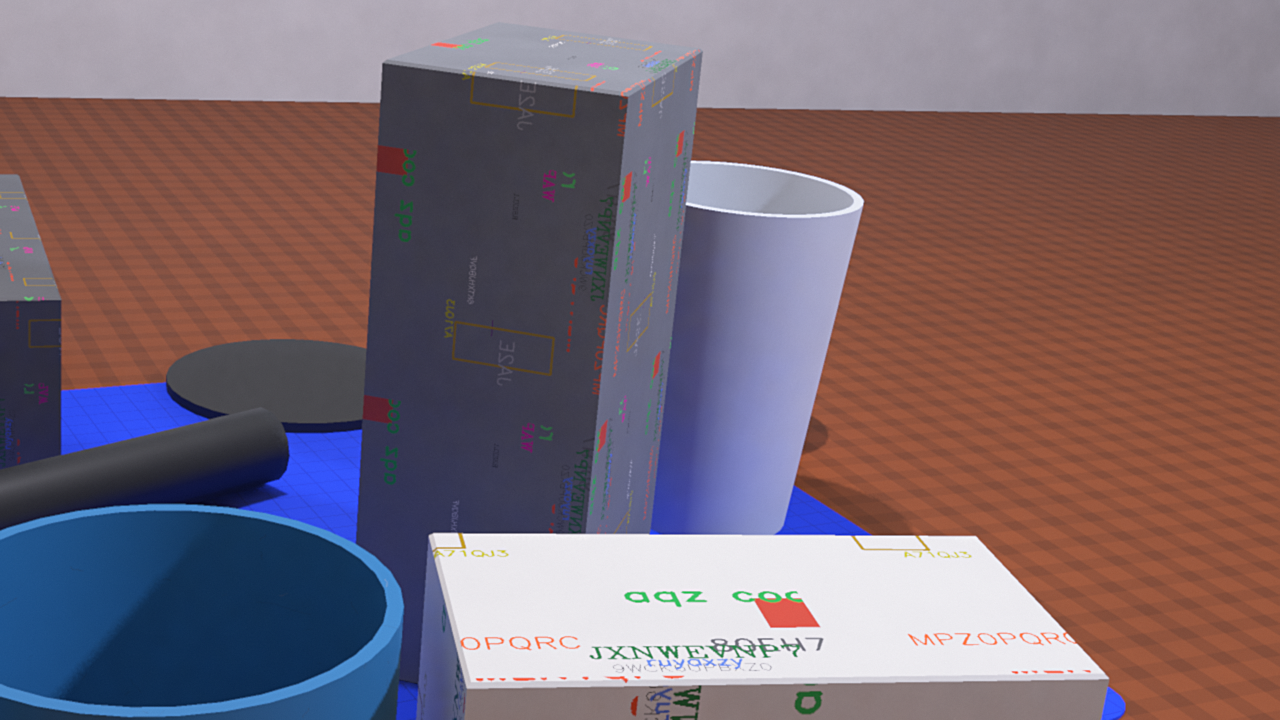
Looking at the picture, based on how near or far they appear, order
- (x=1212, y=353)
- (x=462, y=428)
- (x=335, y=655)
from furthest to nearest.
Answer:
(x=1212, y=353) > (x=462, y=428) > (x=335, y=655)

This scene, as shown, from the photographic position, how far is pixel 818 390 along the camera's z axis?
74.4 cm

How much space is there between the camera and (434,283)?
43.6 centimetres

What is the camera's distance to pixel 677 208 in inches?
19.66

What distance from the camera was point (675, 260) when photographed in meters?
0.510

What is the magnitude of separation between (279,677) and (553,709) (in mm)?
84

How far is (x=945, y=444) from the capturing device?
695 millimetres

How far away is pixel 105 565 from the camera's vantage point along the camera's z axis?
358mm

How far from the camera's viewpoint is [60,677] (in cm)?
36.0

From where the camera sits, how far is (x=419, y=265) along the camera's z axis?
1.431 ft

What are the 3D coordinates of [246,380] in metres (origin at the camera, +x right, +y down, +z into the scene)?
(-0.148, 0.008, 0.671)

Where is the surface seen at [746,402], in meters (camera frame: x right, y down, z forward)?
(0.033, 0.013, 0.558)

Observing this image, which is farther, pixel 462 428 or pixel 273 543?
pixel 462 428

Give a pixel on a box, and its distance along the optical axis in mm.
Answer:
[520,291], 432 mm

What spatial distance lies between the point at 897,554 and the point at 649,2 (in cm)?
101.5

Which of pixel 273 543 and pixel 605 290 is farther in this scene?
pixel 605 290

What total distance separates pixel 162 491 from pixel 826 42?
38.32 inches

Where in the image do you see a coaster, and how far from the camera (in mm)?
[275, 382], 672 mm

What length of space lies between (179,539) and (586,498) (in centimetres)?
11.4
